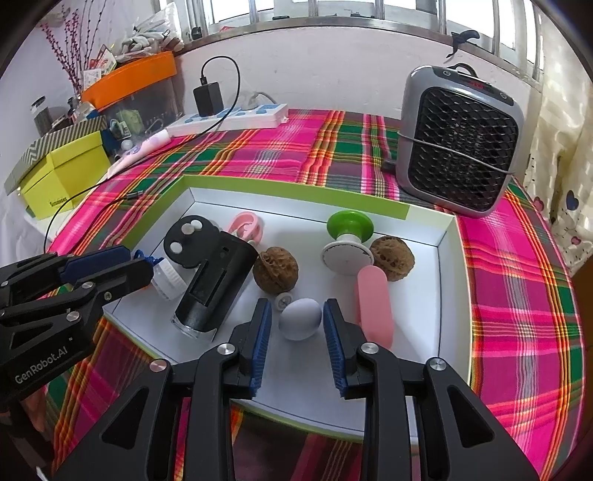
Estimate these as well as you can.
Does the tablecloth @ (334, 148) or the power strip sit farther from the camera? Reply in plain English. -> The power strip is further away.
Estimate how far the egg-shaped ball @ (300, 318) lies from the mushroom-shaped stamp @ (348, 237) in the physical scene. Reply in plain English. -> I'd say 5.8 cm.
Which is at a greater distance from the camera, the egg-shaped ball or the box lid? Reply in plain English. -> The box lid is the more distant one.
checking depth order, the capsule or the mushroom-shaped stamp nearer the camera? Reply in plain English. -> That would be the capsule.
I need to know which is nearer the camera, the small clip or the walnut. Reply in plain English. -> The walnut is closer.
